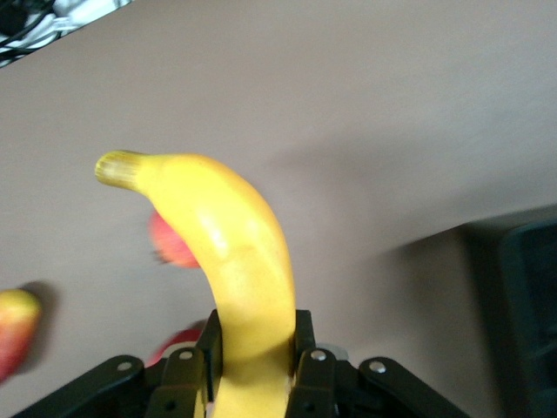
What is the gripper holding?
A yellow banana
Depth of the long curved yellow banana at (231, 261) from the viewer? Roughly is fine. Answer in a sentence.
The long curved yellow banana at (231, 261) sits 0.14 m from the camera.
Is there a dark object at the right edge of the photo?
Yes, a dark object is at the right edge.
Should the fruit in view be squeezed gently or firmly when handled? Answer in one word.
Gently
